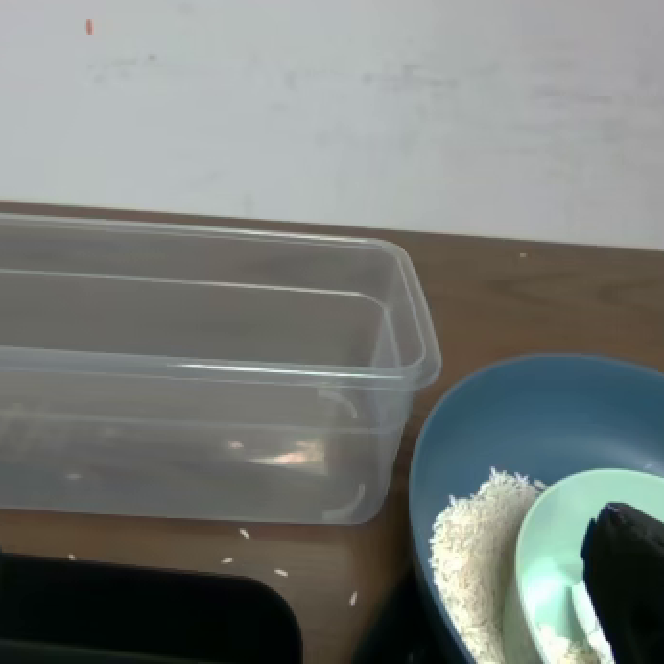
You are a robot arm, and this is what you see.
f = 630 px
The side of the gripper that the pale-green bowl at (555, 534) is on is the right.
Relative to the jaws, the side-to-side position of the blue dish at (636, 425) is 17.0 cm to the right.
The approach depth from the fingertips to the blue dish at (636, 425) is about 18.4 cm.
Moving straight along its axis, the tool tip reaches the level of the pale-green bowl at (555, 534) after 12.7 cm.
